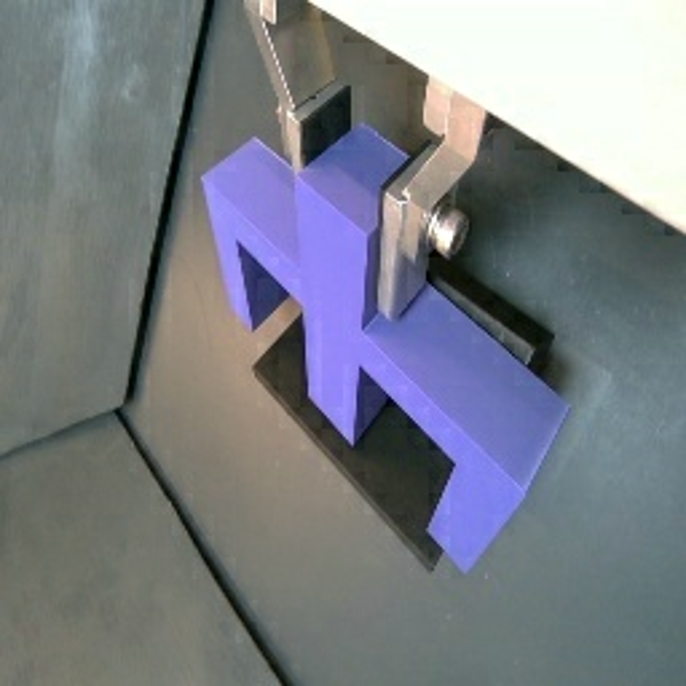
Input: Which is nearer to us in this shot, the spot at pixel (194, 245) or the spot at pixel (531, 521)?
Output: spot at pixel (531, 521)
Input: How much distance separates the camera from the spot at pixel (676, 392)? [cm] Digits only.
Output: 15.7
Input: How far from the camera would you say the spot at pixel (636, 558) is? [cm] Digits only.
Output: 16.7
